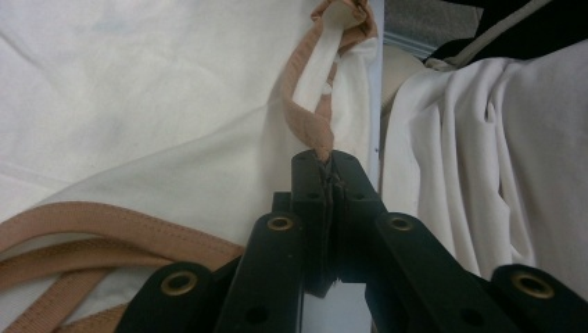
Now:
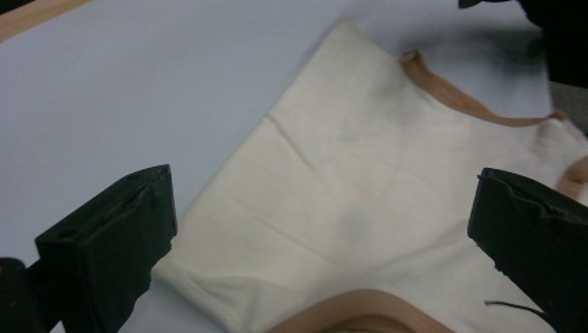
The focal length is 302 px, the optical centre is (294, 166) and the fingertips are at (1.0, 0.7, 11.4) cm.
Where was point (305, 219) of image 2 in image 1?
[20, 136]
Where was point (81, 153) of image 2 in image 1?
out of view
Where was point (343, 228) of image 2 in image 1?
[80, 138]
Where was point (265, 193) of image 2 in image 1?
out of view
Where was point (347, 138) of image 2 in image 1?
[109, 26]
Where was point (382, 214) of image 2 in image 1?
[142, 114]
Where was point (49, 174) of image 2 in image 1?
out of view
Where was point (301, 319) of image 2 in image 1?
out of view
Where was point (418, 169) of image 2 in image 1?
[203, 56]
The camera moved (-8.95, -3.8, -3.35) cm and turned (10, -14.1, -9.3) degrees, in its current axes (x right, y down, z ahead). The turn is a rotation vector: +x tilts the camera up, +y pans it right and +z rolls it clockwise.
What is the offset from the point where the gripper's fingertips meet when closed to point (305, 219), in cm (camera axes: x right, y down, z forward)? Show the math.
In image 1: (20, 136)
Lens distortion: small
With the camera's turn undone = (20, 136) rotated by (-10, 14.1, 9.3) degrees = (137, 158)
Shift in x = 137 - 305 = -168 px
Pixels from centre = 137 - 294 = -157 px
Depth = (focal length * move right - pixels from centre * move ahead) / shift = (302 * (-8.95) - (-157) * (-3.35)) / (-168) = (-2702.9 - 525.95) / (-168) = -3228.85 / (-168) = 19.2 cm
Right of the camera = (x - centre x) * depth / focal length = (305 - 294) * 19.2 / 302 = 0.7 cm
Down from the camera = (y - centre y) * depth / focal length = (219 - 166) * 19.2 / 302 = 3.4 cm
Offset = (right, down, depth) - fingertips = (0.7, 3.4, 19.2) - (1.0, 0.7, 11.4) = (-0.3, 2.7, 7.8) cm
Would closing now pinch that exact spot? no
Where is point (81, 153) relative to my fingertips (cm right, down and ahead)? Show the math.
In image 1: out of view, so can't triangulate
Depth: about 21.3 cm
Right of the camera: about -15.2 cm
Down from the camera: about -1.0 cm
Offset = (right, down, depth) - fingertips = (-15.2, -1.0, 21.3) - (1.0, 0.7, 11.4) = (-16.2, -1.7, 9.9) cm
Would closing now pinch that exact spot? no
